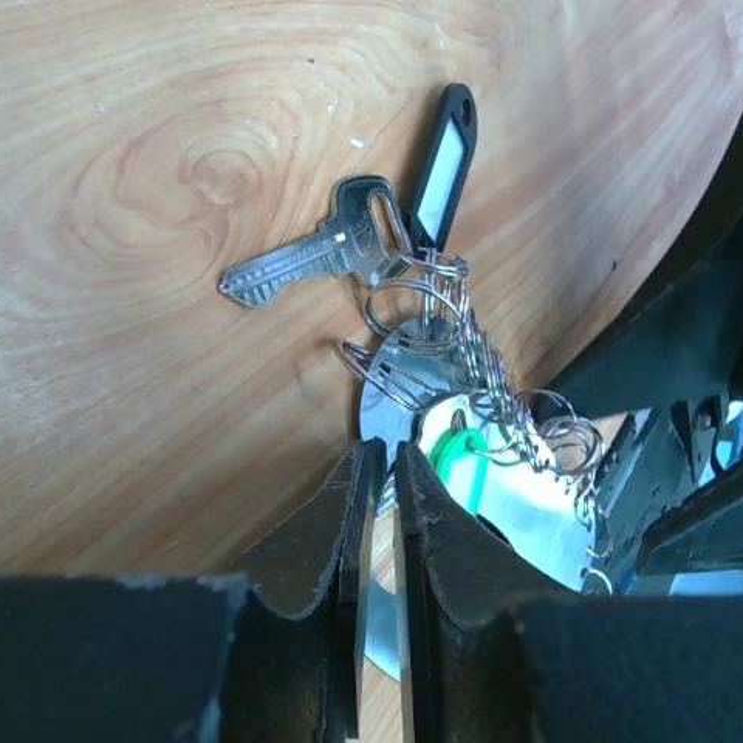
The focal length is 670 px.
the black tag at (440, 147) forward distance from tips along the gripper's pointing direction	6.9cm.
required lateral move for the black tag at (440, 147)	Right.
